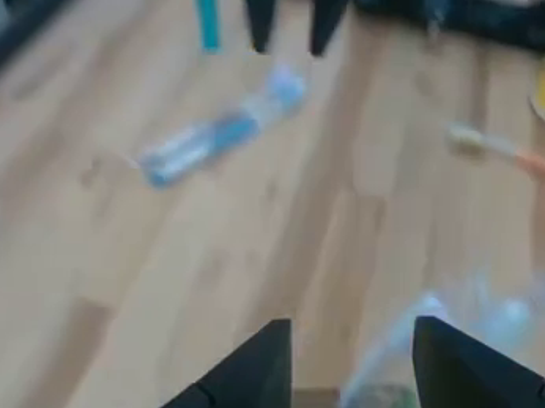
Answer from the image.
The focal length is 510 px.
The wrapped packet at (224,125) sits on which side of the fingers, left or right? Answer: Left
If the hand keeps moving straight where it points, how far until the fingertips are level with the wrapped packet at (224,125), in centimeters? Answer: 40.4 centimeters
